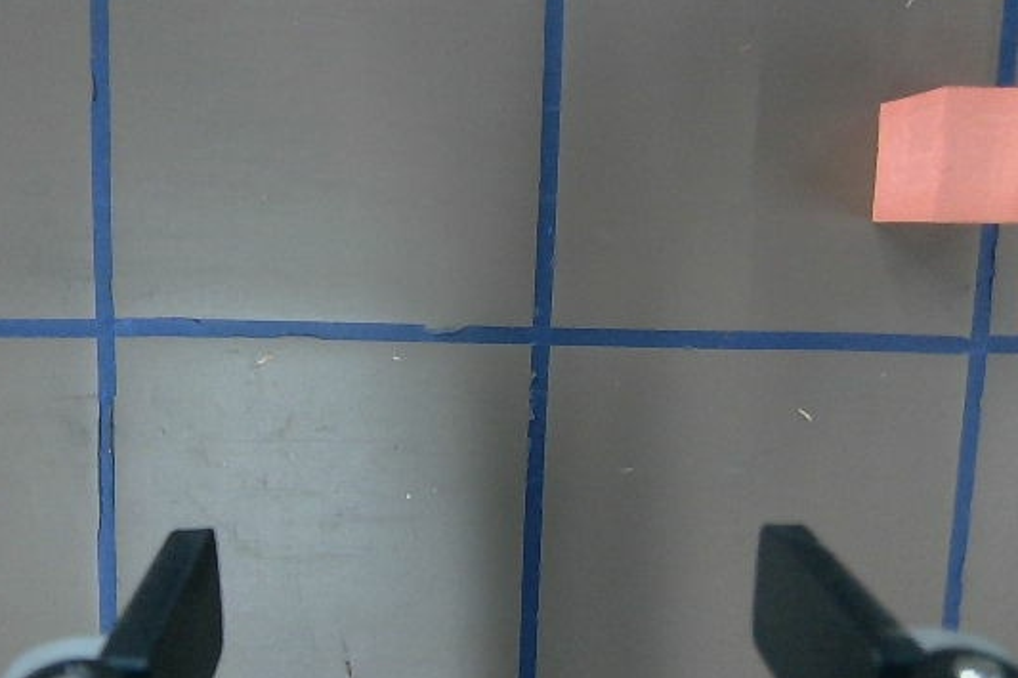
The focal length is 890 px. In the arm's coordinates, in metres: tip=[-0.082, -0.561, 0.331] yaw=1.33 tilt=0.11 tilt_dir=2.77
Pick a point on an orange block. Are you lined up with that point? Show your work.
Orange block: at (948, 140)
Spot straight below the gripper: (449, 342)
Offset right in the image ≈ 0.233 m
Offset up in the image ≈ 0.099 m
Image right, in the arm's axes = (cos(yaw), sin(yaw)) = (cos(1.33), sin(1.33)) = (0.238, 0.971)
Image up, in the arm's axes = (-sin(yaw), cos(yaw)) = (-0.971, 0.238)
Move = offset right × image right + offset up × image up = 0.233 × (0.238, 0.971) + 0.099 × (-0.971, 0.238) = (-0.041, 0.250) m
New position = tip + move = (-0.082, -0.561) + (-0.041, 0.250) = (-0.123, -0.311) m
Length of the move = √((-0.041)² + 0.250²) = 0.253 m
Lined up (within 0.02 m)? 0.253 ≥ 0.02, so no
